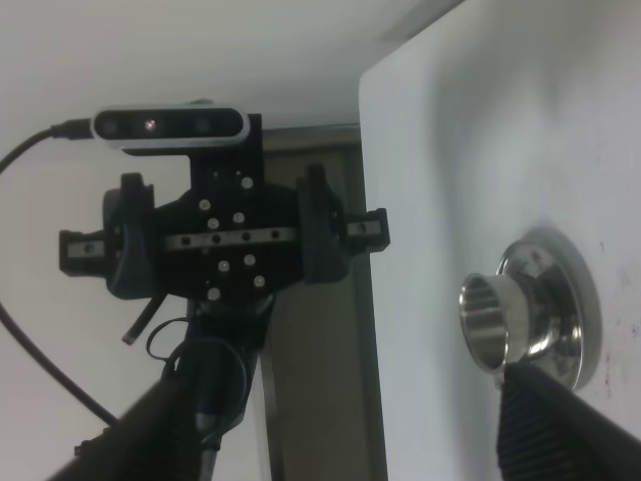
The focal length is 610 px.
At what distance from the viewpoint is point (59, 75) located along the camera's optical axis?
0.687m

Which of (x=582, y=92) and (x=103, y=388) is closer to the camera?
(x=582, y=92)

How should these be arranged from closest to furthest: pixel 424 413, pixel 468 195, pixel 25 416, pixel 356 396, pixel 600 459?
pixel 600 459 < pixel 468 195 < pixel 424 413 < pixel 25 416 < pixel 356 396

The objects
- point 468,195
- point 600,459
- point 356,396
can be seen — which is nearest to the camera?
point 600,459

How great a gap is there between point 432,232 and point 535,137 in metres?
0.173

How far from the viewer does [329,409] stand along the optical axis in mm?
1627

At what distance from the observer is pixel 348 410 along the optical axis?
1.636 meters

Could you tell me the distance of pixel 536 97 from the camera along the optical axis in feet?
1.171

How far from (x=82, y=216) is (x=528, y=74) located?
857 millimetres

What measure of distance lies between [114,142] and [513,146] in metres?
0.240

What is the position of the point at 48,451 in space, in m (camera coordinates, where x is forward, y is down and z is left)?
(1.014, 0.346, 0.446)

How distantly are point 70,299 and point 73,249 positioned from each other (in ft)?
2.653

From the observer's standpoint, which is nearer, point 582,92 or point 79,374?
point 582,92

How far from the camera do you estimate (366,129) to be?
698 mm

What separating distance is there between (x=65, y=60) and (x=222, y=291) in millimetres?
444

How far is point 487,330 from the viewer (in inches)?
13.94

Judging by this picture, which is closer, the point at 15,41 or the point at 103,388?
the point at 15,41

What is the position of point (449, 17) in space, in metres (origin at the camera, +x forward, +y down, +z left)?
(0.465, -0.167, -0.097)

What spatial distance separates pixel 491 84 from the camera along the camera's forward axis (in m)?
0.407

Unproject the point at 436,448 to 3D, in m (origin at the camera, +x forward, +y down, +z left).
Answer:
(0.554, 0.187, -0.104)

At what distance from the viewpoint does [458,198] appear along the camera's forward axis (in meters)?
0.468

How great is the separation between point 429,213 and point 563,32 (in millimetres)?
219

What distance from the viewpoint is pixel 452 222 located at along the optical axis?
48.1 centimetres
